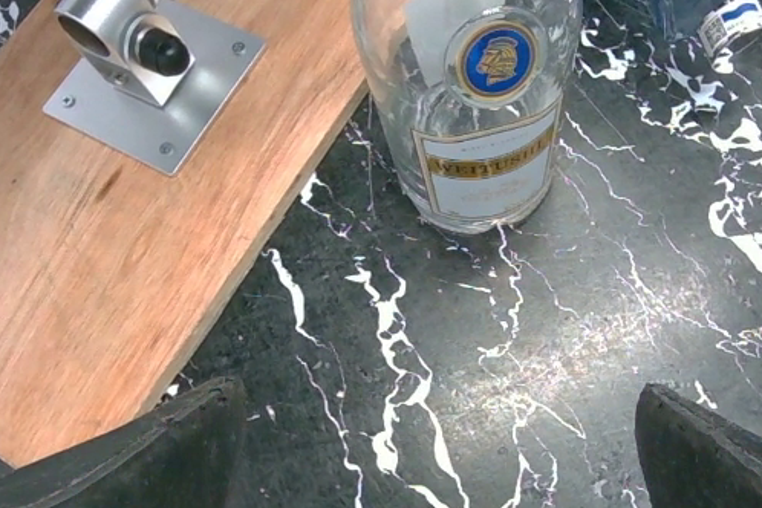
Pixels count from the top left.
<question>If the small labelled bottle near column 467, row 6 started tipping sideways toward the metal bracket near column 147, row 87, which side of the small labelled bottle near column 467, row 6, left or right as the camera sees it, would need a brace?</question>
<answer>left</answer>
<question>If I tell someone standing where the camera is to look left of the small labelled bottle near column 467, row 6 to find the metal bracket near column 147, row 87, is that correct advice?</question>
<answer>yes</answer>
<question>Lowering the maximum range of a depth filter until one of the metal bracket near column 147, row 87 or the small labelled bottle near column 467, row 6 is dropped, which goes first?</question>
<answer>the metal bracket</answer>
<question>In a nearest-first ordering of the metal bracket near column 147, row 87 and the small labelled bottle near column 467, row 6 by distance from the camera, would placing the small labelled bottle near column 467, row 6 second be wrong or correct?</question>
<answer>wrong</answer>
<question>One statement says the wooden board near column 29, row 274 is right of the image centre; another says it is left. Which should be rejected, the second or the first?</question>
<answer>the first</answer>
